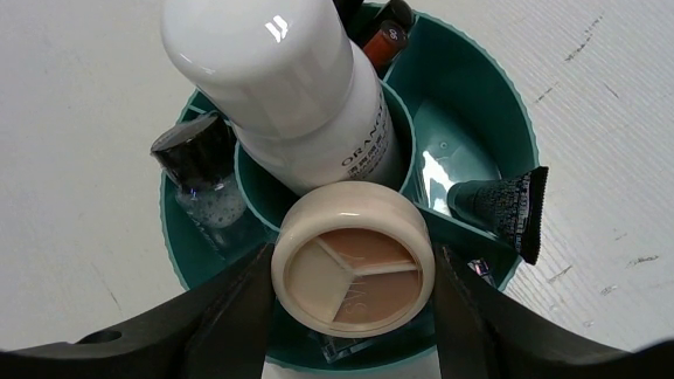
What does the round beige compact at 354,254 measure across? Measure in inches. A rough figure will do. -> The round beige compact at 354,254: about 2 in.
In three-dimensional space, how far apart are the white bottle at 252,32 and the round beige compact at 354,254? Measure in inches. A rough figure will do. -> About 3 in, straight-line.
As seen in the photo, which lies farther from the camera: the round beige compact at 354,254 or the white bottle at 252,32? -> That's the round beige compact.
